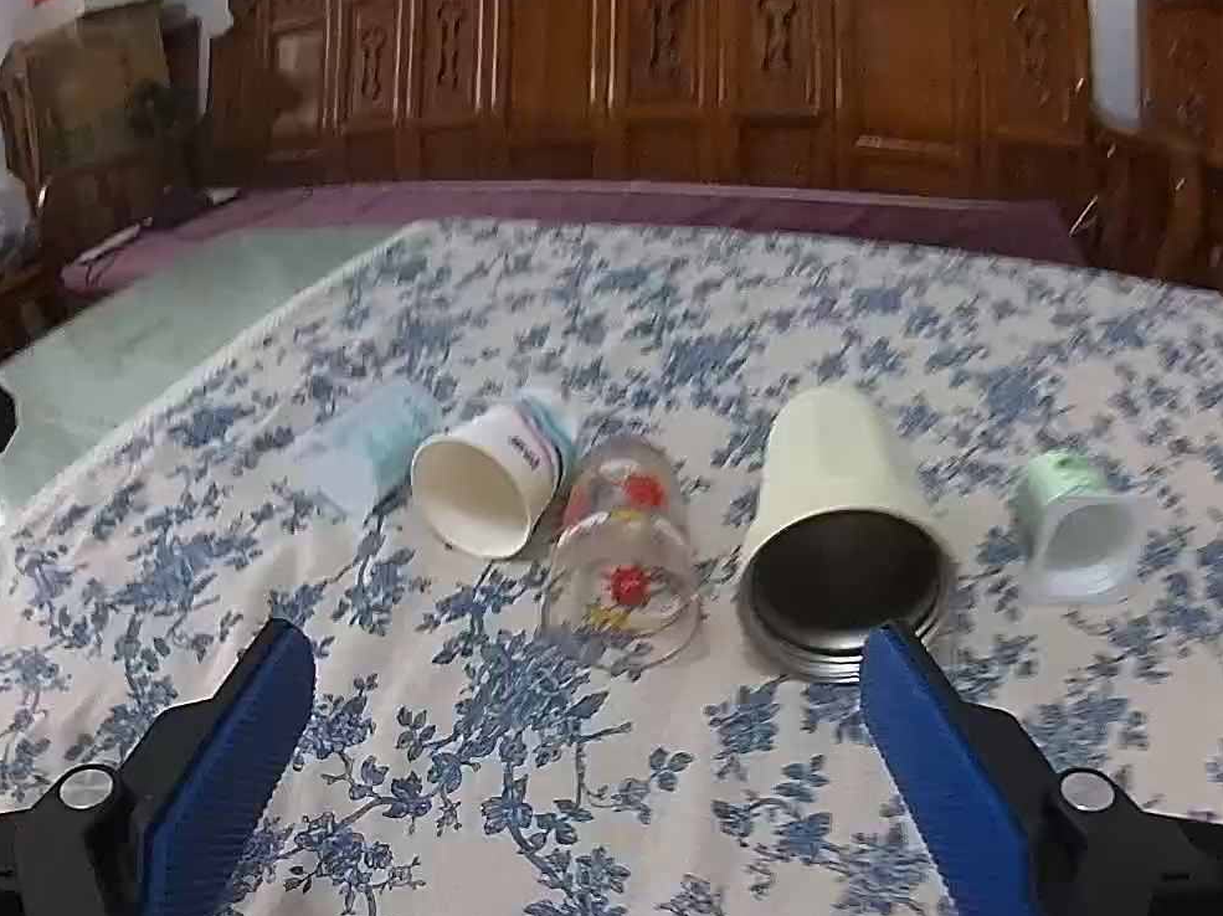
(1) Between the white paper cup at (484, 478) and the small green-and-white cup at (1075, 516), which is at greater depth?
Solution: The white paper cup.
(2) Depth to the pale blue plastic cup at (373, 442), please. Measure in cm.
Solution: 42.8 centimetres.
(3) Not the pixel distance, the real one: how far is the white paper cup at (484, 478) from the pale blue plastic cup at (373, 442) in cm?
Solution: 8.8 centimetres.
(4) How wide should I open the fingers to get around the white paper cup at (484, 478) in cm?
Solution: 8.7 centimetres.
